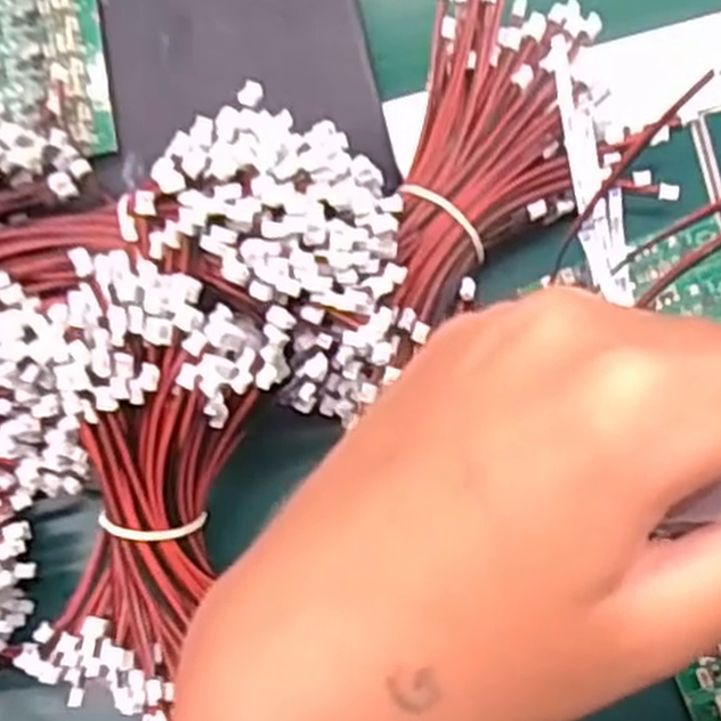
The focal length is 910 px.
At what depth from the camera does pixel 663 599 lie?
12.6 cm

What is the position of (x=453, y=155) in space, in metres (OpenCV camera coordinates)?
(0.037, -0.074, 0.359)

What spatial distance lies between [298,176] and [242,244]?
30 millimetres

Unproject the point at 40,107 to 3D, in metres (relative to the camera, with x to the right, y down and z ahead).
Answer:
(-0.129, -0.100, 0.428)

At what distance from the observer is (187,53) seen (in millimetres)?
438

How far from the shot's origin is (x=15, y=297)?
337 millimetres

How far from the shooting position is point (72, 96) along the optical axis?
1.410ft

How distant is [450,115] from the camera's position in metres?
0.37

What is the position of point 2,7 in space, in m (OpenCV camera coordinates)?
(-0.150, -0.146, 0.457)

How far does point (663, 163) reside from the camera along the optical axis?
376mm

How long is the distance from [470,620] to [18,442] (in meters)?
0.27

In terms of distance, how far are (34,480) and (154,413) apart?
7.1 centimetres

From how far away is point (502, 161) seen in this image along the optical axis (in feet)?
1.17

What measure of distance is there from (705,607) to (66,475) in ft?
0.95

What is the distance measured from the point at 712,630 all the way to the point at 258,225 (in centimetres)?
23.0

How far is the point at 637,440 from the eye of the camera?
0.382 feet

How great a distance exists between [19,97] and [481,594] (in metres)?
0.38

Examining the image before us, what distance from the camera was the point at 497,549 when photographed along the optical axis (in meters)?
0.12

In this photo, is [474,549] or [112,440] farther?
[112,440]

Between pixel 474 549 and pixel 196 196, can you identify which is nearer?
pixel 474 549

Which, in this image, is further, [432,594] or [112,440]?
[112,440]
